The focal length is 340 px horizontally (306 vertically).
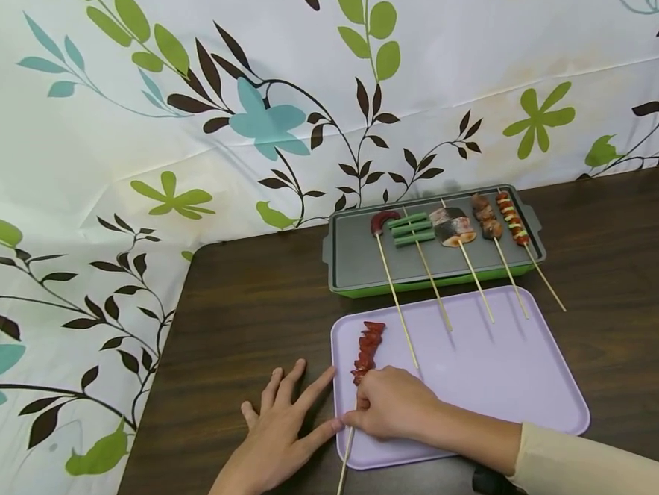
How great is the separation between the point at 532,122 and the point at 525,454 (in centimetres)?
46.6

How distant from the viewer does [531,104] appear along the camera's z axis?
43.8cm

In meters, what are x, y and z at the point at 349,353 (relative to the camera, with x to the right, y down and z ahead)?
(0.030, 0.170, 0.491)

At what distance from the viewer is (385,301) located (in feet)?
1.76

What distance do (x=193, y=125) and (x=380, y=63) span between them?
0.866 feet

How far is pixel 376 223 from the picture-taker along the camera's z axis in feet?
1.79

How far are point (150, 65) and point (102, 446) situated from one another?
1.710 feet

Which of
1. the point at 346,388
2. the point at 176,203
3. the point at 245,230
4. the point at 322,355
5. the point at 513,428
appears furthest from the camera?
the point at 245,230

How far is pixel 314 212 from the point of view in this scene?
0.64 meters

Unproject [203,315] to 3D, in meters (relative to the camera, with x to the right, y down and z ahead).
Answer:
(-0.215, 0.132, 0.632)

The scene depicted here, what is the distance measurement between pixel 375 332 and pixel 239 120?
370 mm

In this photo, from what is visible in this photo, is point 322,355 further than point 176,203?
No

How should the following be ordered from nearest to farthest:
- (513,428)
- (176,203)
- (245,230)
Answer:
(513,428) → (176,203) → (245,230)

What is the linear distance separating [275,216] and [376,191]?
0.631ft

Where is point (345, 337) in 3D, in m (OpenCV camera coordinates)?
(0.024, 0.148, 0.507)

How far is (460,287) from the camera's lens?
0.49 meters

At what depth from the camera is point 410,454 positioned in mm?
395

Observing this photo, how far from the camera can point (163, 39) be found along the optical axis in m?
0.39

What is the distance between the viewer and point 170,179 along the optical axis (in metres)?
0.55

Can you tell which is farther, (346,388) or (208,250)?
(208,250)

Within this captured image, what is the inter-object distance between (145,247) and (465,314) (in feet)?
1.75

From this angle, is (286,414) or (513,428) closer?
(513,428)

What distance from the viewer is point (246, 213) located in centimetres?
64.7
